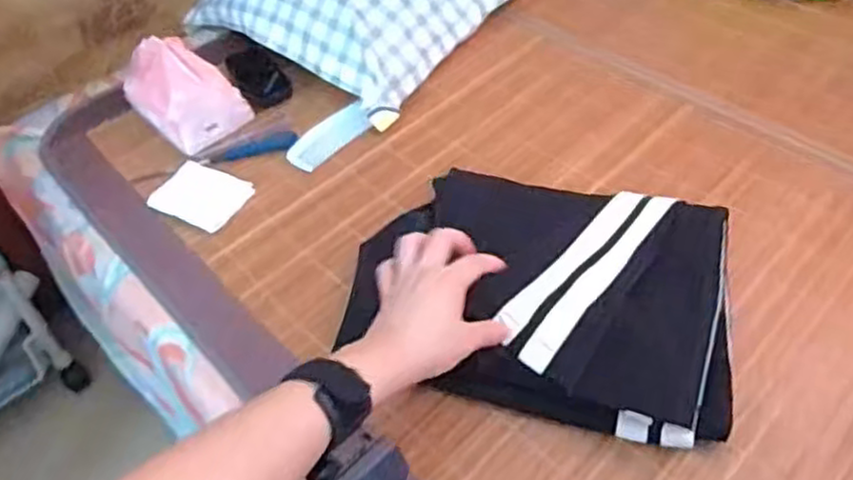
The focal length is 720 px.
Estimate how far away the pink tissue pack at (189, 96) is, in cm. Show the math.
Endpoints: (136, 46), (231, 135)
Actual size ≈ 14.9 cm
Size in pixels = √((231 - 136)² + (135 - 46)²) = 130 px
Distance = focal length × actual size / size in pixels = 720 × 14.9 / 130 = 82.5 cm
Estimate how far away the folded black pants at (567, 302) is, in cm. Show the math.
Endpoints: (353, 276), (730, 339)
Actual size ≈ 33.4 cm
Size in pixels = √((730 - 353)² + (339 - 276)²) = 382 px
Distance = focal length × actual size / size in pixels = 720 × 33.4 / 382 = 63.0 cm
